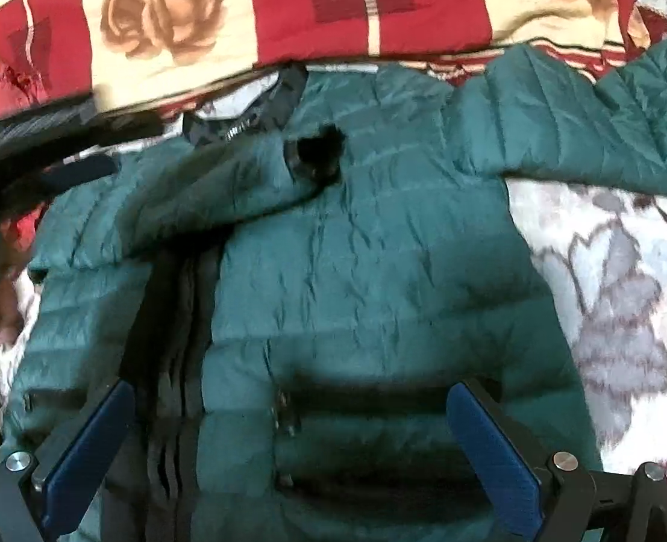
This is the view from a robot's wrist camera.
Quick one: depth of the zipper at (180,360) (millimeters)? 213 mm
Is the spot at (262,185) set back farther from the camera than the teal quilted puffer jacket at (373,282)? yes
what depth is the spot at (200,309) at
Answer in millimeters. 233 mm
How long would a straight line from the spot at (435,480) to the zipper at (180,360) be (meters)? 0.162 m
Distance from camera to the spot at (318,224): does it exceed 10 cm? yes
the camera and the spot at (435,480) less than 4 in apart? no
